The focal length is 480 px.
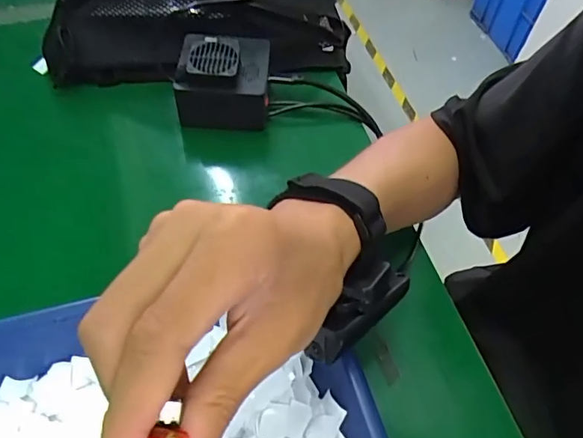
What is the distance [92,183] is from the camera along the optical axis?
24.22 inches

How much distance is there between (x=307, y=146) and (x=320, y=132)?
0.02 metres

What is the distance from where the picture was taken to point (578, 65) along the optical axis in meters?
0.25

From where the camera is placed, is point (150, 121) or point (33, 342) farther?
point (150, 121)

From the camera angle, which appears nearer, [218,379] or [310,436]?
[218,379]

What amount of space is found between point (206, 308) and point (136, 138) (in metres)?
0.46

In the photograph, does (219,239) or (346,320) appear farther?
(346,320)

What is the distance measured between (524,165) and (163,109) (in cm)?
36.2

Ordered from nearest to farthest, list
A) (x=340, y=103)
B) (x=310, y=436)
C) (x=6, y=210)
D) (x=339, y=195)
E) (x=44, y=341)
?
1. (x=339, y=195)
2. (x=310, y=436)
3. (x=44, y=341)
4. (x=340, y=103)
5. (x=6, y=210)

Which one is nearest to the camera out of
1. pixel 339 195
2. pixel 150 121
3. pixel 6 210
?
pixel 339 195

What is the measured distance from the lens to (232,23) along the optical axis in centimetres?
42.0

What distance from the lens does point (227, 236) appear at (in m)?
0.15

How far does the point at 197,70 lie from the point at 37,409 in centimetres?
26.5

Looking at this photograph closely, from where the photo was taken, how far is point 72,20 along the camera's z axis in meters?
0.43

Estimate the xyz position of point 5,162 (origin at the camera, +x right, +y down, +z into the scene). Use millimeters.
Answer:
(-338, -67, 572)

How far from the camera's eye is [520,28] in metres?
1.71

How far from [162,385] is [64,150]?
50.2 cm

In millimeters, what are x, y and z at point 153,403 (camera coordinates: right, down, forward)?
(-39, 52, 138)

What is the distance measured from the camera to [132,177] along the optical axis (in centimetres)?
61.8

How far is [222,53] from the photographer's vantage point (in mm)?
400

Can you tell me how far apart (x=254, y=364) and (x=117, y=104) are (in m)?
0.41

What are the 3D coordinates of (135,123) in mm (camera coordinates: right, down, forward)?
(-175, -106, 538)

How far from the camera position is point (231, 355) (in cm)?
17.0
